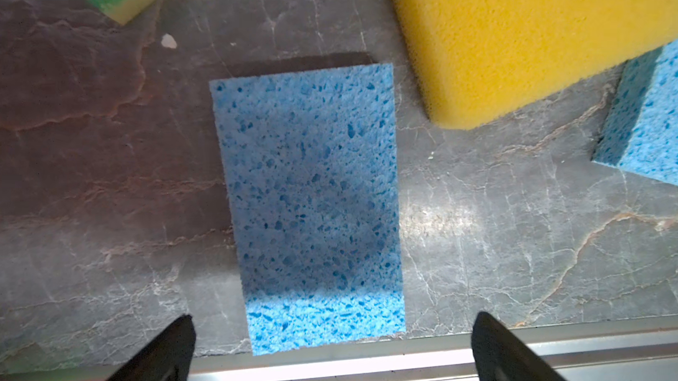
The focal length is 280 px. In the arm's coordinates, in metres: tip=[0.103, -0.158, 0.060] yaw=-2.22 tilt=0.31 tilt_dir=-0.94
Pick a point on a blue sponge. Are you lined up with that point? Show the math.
Blue sponge: at (312, 203)
Where the gripper would land: (325, 269)
Offset right in the image ≈ -0.006 m
Offset up in the image ≈ 0.029 m
Image right, in the arm's axes = (cos(yaw), sin(yaw)) = (cos(-2.22), sin(-2.22)) = (-0.605, -0.797)
Image up, in the arm's axes = (-sin(yaw), cos(yaw)) = (0.797, -0.605)
Move = offset right × image right + offset up × image up = -0.006 × (-0.605, -0.797) + 0.029 × (0.797, -0.605) = (0.027, -0.013) m
Goal = tip + move = (0.103, -0.158) + (0.027, -0.013) = (0.130, -0.171) m
Length of the move = √(0.027² + (-0.013)²) = 0.030 m
Lined up (within 0.02 m)? 0.030 ≥ 0.02, so no
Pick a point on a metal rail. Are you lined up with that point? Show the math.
Metal rail: at (369, 380)
Where the gripper would land: (325, 269)
Offset right in the image ≈ 0.025 m
Offset up in the image ≈ -0.075 m
Image right, in the arm's axes = (cos(yaw), sin(yaw)) = (cos(-2.22), sin(-2.22)) = (-0.605, -0.797)
Image up, in the arm's axes = (-sin(yaw), cos(yaw)) = (0.797, -0.605)
Move = offset right × image right + offset up × image up = 0.025 × (-0.605, -0.797) + (-0.075) × (0.797, -0.605) = (-0.075, 0.025) m
Goal = tip + move = (0.103, -0.158) + (-0.075, 0.025) = (0.028, -0.133) m
Length of the move = √((-0.075)² + 0.025²) = 0.079 m
Lined up (within 0.02 m)? 0.079 ≥ 0.02, so no
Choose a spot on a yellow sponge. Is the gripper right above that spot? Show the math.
Yellow sponge: at (543, 19)
Where the gripper would land: (325, 269)
Offset right in the image ≈ 0.086 m
Offset up in the image ≈ 0.100 m
Image right, in the arm's axes = (cos(yaw), sin(yaw)) = (cos(-2.22), sin(-2.22)) = (-0.605, -0.797)
Image up, in the arm's axes = (-sin(yaw), cos(yaw)) = (0.797, -0.605)
Move = offset right × image right + offset up × image up = 0.086 × (-0.605, -0.797) + 0.100 × (0.797, -0.605) = (0.028, -0.129) m
Goal = tip + move = (0.103, -0.158) + (0.028, -0.129) = (0.131, -0.287) m
Length of the move = √(0.028² + (-0.129)²) = 0.132 m
Lined up (within 0.02 m)? 0.132 ≥ 0.02, so no
